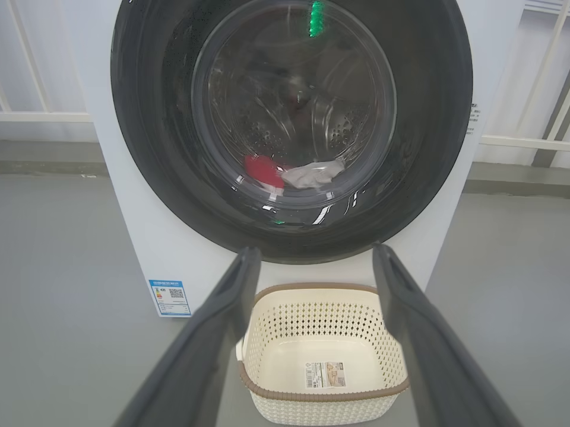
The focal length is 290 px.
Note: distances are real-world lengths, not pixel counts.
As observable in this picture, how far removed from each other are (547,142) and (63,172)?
7.195 ft

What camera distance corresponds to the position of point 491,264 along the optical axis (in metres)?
0.829

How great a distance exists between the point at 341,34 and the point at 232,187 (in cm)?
28.3

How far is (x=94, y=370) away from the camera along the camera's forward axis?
0.592m

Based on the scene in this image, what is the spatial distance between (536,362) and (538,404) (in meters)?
0.105

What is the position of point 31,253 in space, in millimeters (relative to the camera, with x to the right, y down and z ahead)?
(-735, 116, 888)

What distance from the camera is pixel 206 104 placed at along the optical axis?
0.454 m

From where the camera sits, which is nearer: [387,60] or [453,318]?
[387,60]

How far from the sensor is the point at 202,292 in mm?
621

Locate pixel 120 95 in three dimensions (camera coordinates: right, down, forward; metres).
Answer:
(-0.210, -0.151, 0.382)

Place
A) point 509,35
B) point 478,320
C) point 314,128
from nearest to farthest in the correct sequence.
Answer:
point 509,35, point 314,128, point 478,320

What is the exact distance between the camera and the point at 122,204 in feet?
1.683

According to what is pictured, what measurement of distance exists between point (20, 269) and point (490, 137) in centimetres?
181.3

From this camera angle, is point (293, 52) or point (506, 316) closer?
point (293, 52)

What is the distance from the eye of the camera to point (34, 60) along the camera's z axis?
1.056 m

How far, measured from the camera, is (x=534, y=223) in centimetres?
100.2

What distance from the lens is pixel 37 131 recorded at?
4.282 feet

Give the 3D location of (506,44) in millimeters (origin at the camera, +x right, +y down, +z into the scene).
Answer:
(296, -227, 344)

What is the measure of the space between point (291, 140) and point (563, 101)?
1.455 metres

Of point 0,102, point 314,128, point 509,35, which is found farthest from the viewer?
point 0,102

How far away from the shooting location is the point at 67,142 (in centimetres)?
133.6

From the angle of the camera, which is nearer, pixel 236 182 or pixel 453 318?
pixel 236 182

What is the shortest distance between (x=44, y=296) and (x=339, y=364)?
0.730 metres
